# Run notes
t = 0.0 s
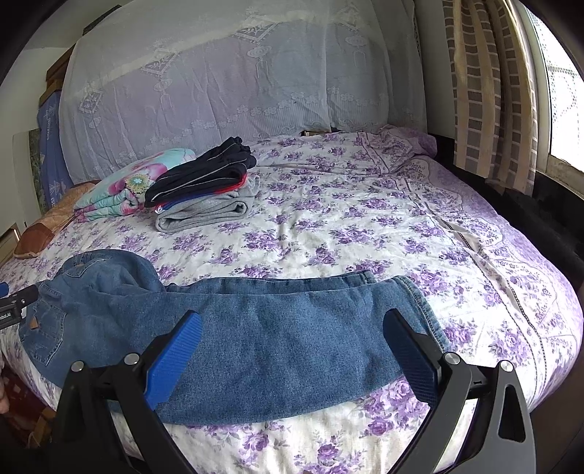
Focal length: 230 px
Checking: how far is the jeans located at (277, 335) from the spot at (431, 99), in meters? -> 1.057
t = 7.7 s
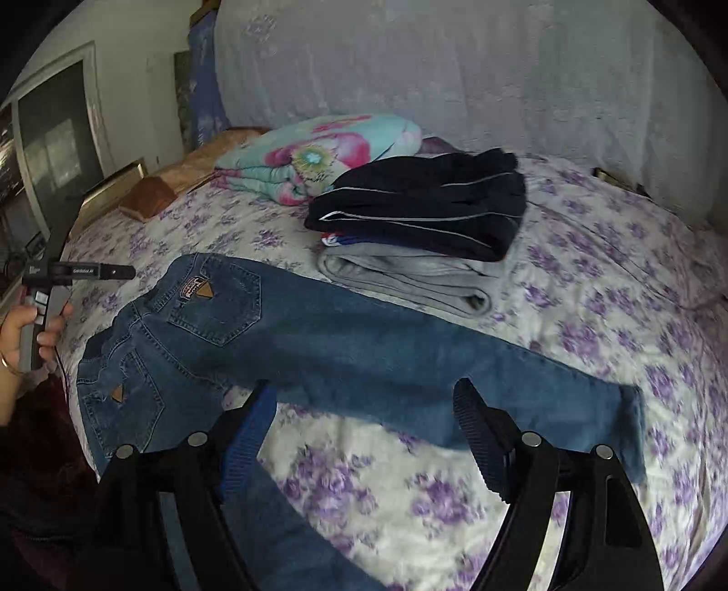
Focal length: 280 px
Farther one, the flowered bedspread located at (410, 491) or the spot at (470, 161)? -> spot at (470, 161)
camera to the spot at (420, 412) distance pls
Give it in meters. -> 0.227
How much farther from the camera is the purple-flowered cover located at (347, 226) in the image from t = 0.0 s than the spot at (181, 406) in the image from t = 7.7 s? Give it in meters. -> 0.212
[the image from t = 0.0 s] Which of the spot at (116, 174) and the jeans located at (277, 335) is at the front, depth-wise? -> jeans located at (277, 335)
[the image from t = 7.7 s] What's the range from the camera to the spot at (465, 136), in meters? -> 0.602
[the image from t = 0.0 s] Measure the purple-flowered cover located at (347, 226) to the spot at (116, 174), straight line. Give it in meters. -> 0.926
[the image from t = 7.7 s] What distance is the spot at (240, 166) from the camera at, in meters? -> 0.558
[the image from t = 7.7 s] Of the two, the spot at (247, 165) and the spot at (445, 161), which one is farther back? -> spot at (247, 165)
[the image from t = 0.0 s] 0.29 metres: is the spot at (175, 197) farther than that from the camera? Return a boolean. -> True
